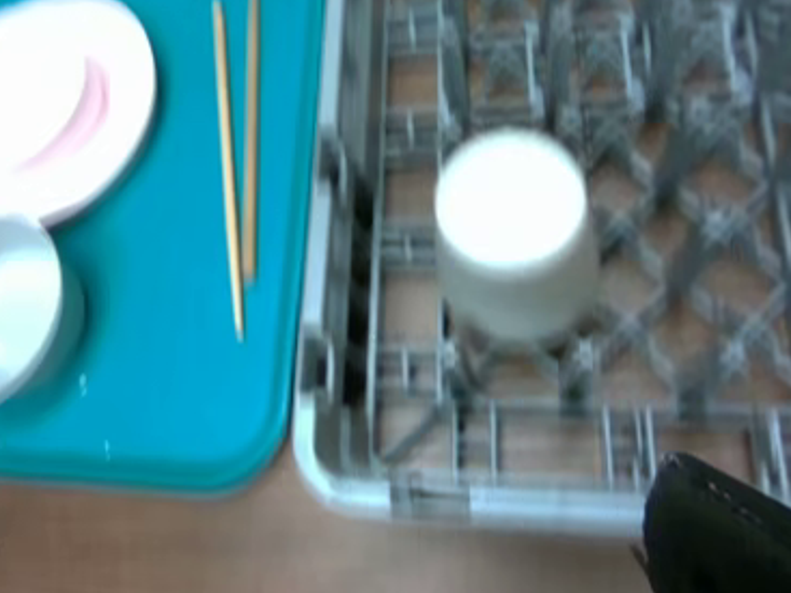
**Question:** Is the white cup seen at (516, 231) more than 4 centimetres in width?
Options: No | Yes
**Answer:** Yes

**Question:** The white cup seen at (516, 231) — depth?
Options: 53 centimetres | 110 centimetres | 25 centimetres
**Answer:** 25 centimetres

